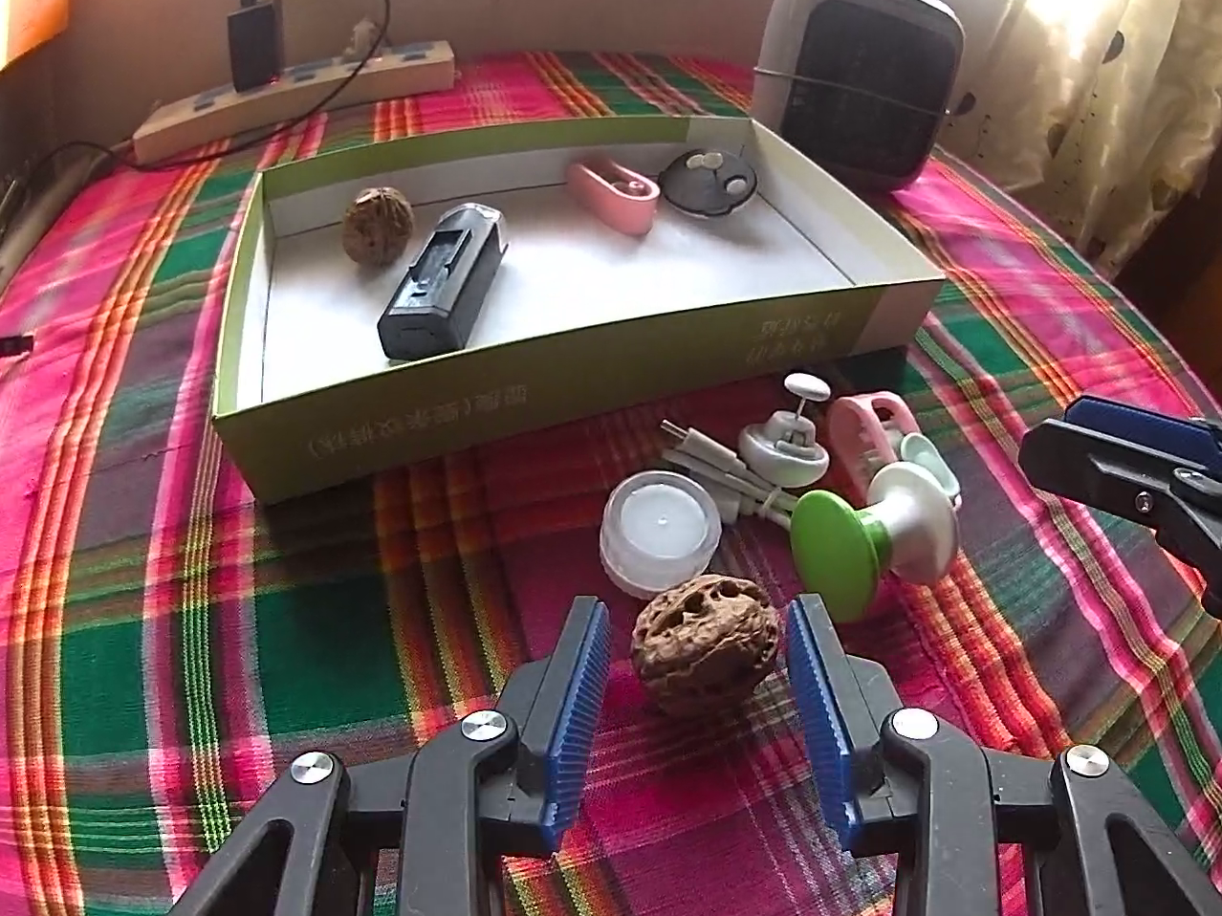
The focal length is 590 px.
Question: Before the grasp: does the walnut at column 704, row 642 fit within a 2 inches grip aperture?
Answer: Yes

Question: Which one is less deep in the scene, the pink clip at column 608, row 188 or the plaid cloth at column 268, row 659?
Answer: plaid cloth

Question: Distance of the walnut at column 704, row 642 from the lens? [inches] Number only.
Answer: 4.3

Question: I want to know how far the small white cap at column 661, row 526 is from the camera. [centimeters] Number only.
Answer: 13.5

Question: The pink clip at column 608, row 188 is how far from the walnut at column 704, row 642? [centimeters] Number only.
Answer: 19.2

